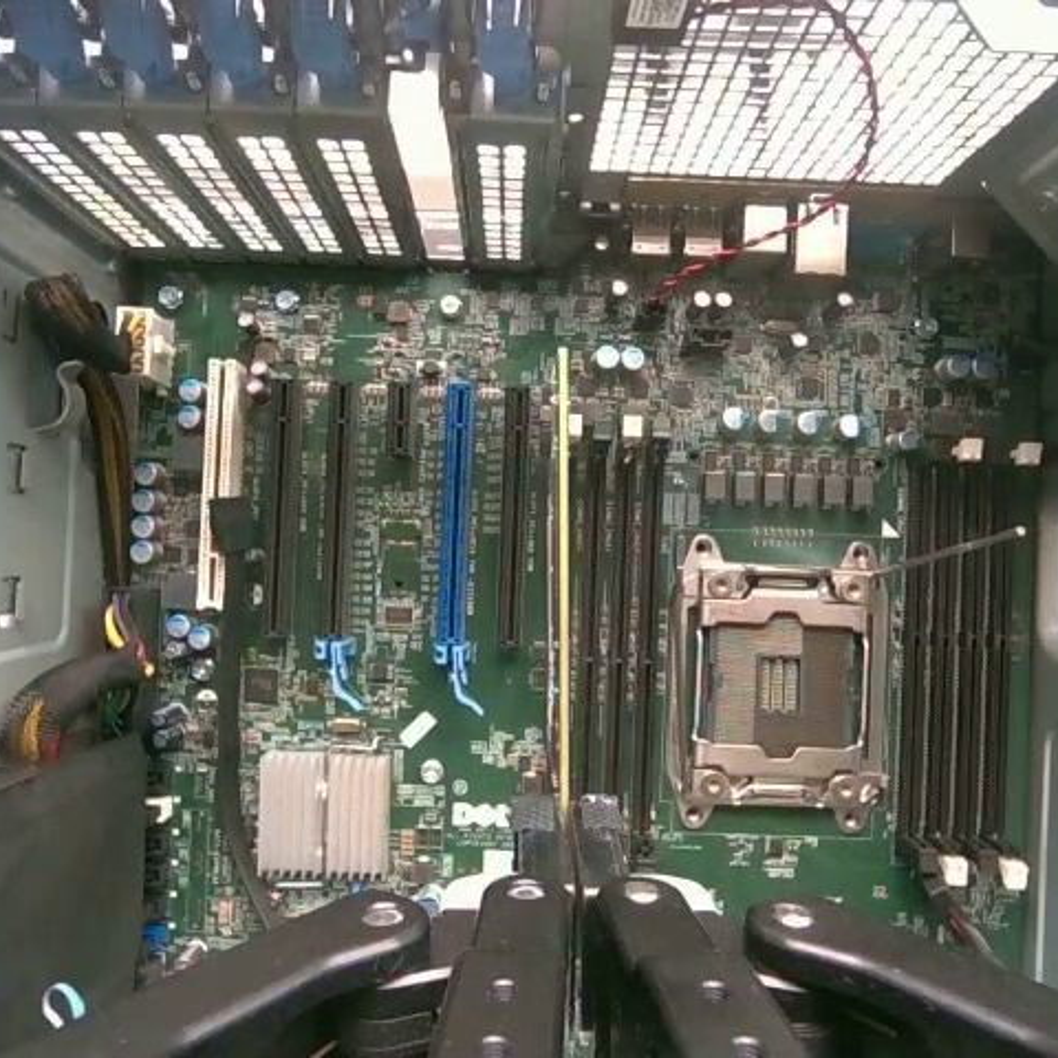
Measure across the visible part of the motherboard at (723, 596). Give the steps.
True size ≈ 30.8 cm
Opposite edges: (159, 598), (1030, 595)
Size in pixels = √((1030 - 159)² + (598 - 595)²) = 871 px
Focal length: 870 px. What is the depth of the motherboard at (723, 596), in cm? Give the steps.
Depth = focal length · true size / size in pixels = 870 · 30.8 / 871 = 30.8 cm
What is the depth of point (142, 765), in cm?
28.0
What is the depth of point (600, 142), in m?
0.25
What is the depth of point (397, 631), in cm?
30.7
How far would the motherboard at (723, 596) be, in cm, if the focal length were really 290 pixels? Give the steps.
Depth = focal length · true size / size in pixels = 290 · 30.8 / 871 = 10.3 cm
